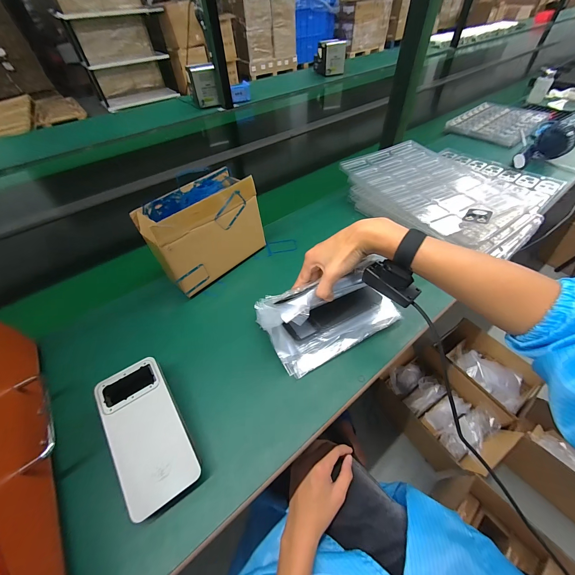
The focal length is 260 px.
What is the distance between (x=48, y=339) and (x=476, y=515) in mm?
1116

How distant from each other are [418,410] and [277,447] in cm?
76.0

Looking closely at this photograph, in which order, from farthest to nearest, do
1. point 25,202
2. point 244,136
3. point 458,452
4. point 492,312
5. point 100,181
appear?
point 244,136 → point 100,181 → point 25,202 → point 458,452 → point 492,312

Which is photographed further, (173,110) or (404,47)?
(173,110)

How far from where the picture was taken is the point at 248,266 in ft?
1.67

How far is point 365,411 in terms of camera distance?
3.285 ft

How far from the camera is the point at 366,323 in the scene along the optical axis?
0.39m

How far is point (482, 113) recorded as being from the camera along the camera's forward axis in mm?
938

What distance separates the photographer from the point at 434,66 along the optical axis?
6.508ft

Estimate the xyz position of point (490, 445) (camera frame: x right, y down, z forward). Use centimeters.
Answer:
(63.8, 49.9, 80.6)

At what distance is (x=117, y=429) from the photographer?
0.961 ft

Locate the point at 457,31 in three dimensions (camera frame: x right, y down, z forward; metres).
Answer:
(1.215, -1.828, 1.829)

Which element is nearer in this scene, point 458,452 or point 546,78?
point 458,452

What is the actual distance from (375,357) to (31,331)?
0.55 meters

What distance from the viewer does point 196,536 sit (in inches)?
10.36

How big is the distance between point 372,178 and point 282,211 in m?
0.23

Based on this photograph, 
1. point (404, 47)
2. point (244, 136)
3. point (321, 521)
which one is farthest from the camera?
point (244, 136)

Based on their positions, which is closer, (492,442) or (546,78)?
(492,442)

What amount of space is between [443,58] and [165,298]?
264.1 centimetres

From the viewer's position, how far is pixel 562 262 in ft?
4.59

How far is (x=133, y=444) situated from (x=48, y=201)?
1145mm

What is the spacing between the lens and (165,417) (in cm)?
30.1

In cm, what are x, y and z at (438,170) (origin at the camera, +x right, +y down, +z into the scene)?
(34.3, -26.4, 58.0)
